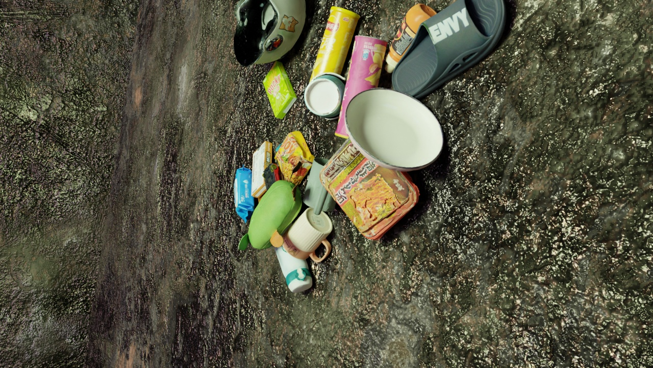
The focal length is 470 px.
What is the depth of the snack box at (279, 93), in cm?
134.6
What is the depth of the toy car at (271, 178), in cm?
125.4
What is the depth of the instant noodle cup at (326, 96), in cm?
105.2
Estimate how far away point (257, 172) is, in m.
1.329
